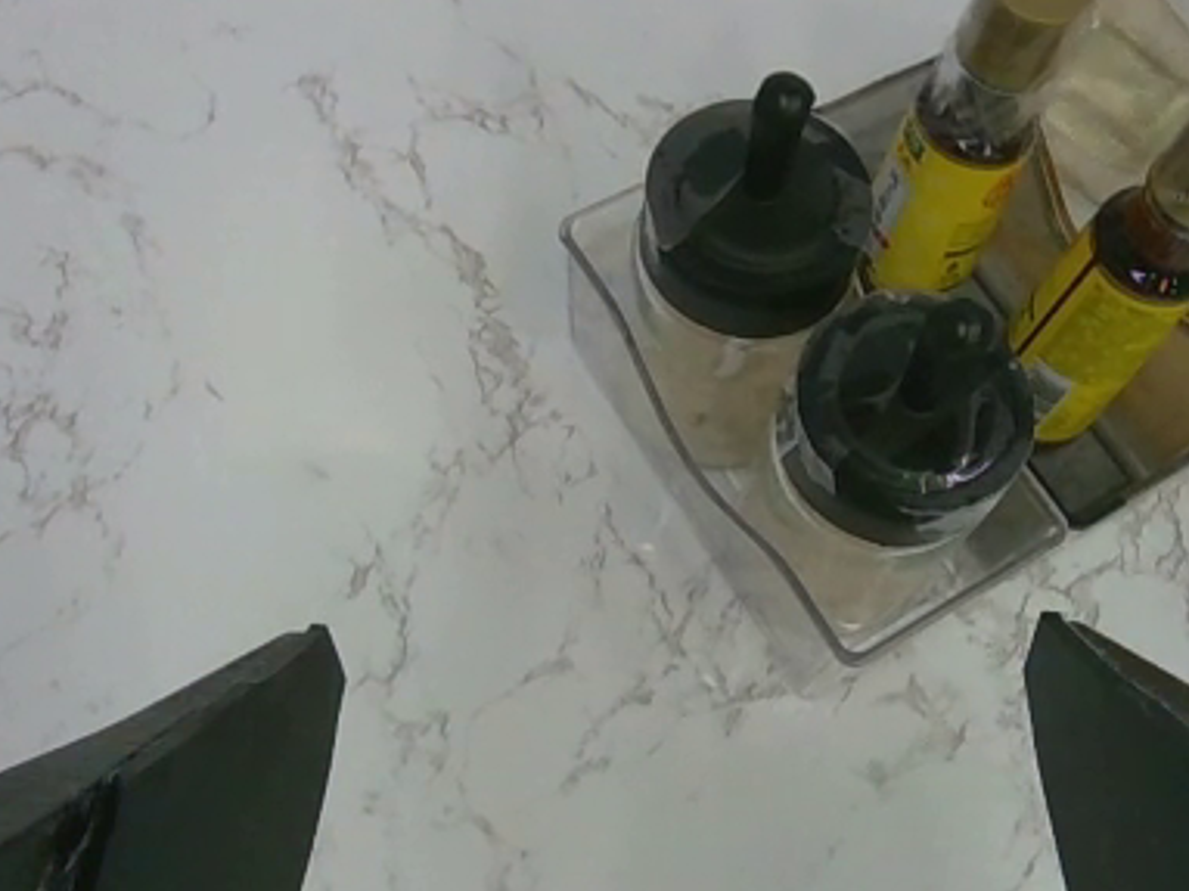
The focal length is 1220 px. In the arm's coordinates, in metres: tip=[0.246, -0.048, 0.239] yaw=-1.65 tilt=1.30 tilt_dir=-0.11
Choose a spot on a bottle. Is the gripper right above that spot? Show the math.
Bottle: pixel (1140, 265)
Spot straight below the gripper: (596, 880)
Offset right in the picture ≈ 0.137 m
Offset up in the picture ≈ 0.148 m
Picture right, in the arm's axes = (cos(yaw), sin(yaw)) = (cos(-1.65), sin(-1.65)) = (-0.079, -0.997)
Picture up, in the arm's axes = (-sin(yaw), cos(yaw)) = (0.997, -0.079)
Move = offset right × picture right + offset up × picture up = 0.137 × (-0.079, -0.997) + 0.148 × (0.997, -0.079) = (0.137, -0.148) m
New position = tip + move = (0.246, -0.048) + (0.137, -0.148) = (0.383, -0.196) m
Length of the move = √(0.137² + (-0.148)²) = 0.202 m
Lined up (within 0.02 m)? 0.202 ≥ 0.02, so no
